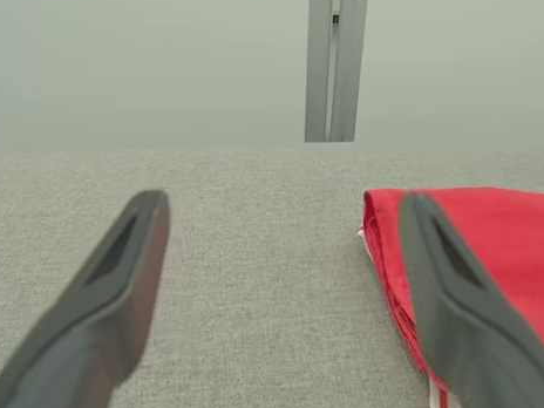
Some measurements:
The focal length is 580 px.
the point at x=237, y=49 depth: 0.82 metres.
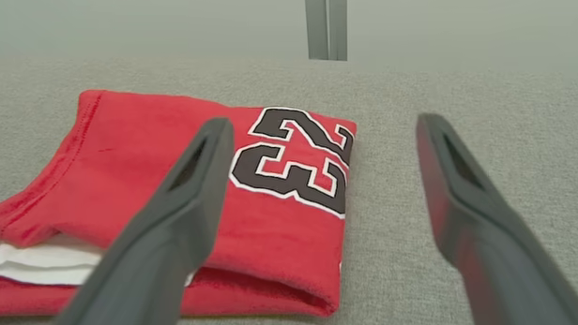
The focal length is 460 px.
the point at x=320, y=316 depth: 0.25 metres.
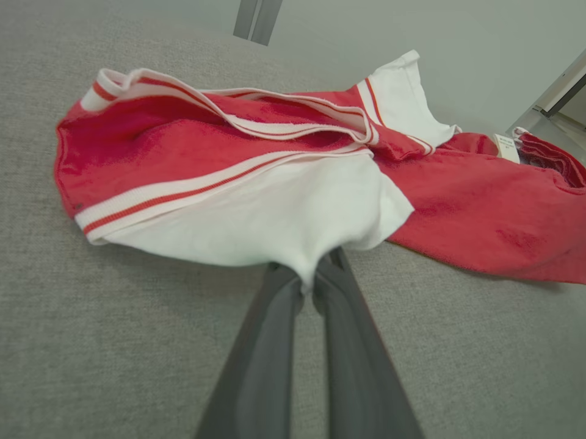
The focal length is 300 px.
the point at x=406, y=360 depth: 0.16 metres.
